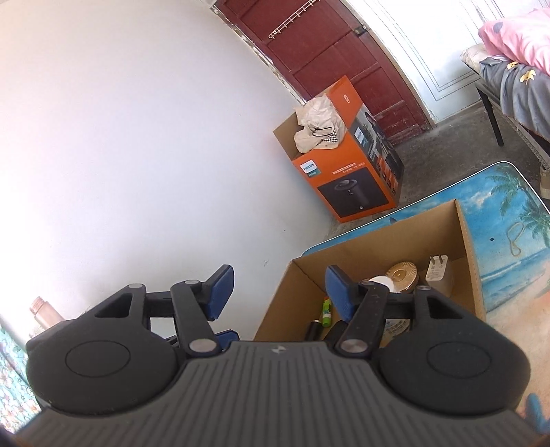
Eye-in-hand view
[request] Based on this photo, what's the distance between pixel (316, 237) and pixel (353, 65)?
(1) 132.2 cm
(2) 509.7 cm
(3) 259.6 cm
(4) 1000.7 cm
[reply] 1
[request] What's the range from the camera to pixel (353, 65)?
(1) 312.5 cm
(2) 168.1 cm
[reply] 2
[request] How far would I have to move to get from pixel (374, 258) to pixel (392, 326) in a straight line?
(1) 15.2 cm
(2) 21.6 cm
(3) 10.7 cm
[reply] 1
